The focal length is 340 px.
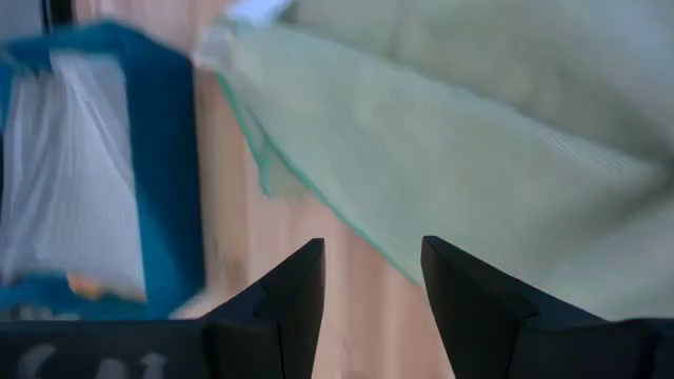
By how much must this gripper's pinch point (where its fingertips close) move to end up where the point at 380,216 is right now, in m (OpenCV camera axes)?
(0.019, -0.002, 0.136)

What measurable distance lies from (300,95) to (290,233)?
0.363ft

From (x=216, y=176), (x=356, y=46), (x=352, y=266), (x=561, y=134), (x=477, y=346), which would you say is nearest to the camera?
(x=477, y=346)

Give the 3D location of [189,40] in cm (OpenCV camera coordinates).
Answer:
(-13.4, -13.6, 30.0)

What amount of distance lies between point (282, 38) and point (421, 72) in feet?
0.339

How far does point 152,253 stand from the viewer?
27.4 centimetres

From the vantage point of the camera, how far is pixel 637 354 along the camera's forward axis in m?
0.037

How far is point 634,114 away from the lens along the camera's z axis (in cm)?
17.8

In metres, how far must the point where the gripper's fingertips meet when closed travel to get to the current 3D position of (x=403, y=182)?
0.133

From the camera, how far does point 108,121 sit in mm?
244

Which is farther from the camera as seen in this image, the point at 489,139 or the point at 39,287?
the point at 39,287

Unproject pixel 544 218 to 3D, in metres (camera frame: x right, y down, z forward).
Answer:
(0.123, 0.015, 0.203)

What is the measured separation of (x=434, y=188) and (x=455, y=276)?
15.3 centimetres

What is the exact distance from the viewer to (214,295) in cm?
33.2

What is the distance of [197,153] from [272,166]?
8.4 centimetres

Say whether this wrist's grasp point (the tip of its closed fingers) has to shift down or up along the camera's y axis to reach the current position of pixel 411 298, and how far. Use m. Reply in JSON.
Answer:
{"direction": "down", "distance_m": 0.057}

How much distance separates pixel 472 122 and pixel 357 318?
0.167m

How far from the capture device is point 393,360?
259 mm

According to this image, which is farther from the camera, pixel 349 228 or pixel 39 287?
pixel 39 287

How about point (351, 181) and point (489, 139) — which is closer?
point (489, 139)

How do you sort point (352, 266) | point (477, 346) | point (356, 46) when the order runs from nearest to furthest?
point (477, 346), point (356, 46), point (352, 266)

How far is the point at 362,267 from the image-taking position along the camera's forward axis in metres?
0.259

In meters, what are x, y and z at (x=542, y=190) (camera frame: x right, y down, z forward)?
(0.120, -0.002, 0.201)

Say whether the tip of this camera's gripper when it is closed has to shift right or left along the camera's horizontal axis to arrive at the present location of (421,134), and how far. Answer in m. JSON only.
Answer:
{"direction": "right", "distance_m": 0.044}

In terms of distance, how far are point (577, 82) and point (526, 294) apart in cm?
17.3

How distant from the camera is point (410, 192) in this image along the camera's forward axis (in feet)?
0.769

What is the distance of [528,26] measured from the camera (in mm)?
192
